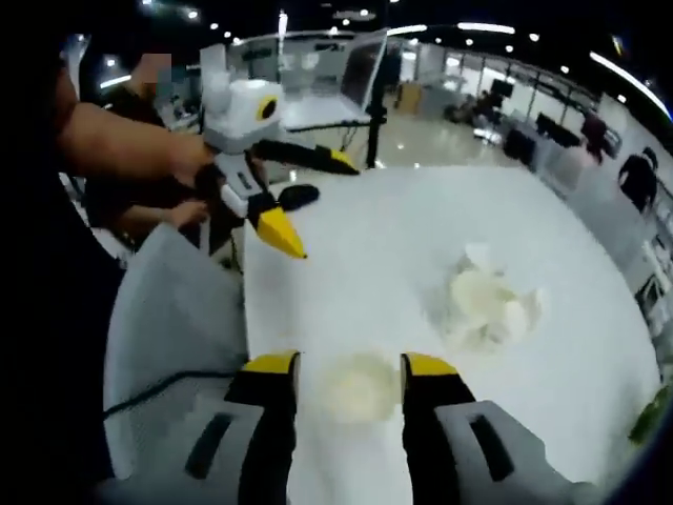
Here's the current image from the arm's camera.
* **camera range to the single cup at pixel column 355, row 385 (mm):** 242
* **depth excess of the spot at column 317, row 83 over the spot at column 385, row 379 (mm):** 4155
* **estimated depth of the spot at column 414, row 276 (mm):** 357
